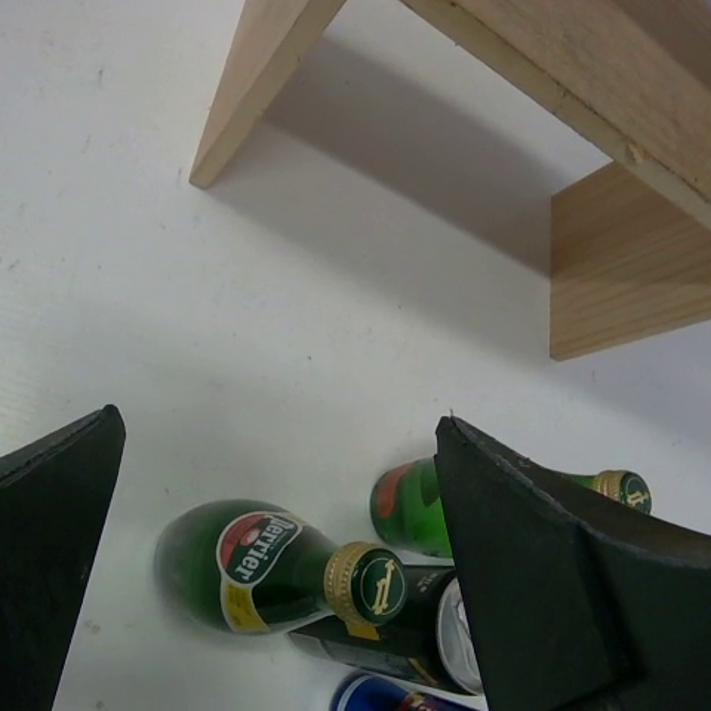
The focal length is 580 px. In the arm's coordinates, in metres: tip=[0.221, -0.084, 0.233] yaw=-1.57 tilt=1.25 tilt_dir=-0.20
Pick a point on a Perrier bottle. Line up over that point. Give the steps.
Perrier bottle: at (258, 569)
Spot straight below the gripper: (91, 490)
Error right in the picture ≈ 0.046 m
Error up in the picture ≈ -0.038 m
Picture right, in the arm's axes = (cos(yaw), sin(yaw)) = (cos(-1.57), sin(-1.57)) = (0.001, -1.000)
Picture up, in the arm's axes = (-sin(yaw), cos(yaw)) = (1.000, 0.001)
Move = error right · picture right + error up · picture up = 0.046 · (0.001, -1.000) + (-0.038) · (1.000, 0.001) = (-0.038, -0.046) m
New position = tip + move = (0.221, -0.084) + (-0.038, -0.046) = (0.183, -0.130) m
Length of the move = √((-0.038)² + (-0.046)²) = 0.060 m
Already lined up (within 0.02 m)? 0.060 ≥ 0.02, so no
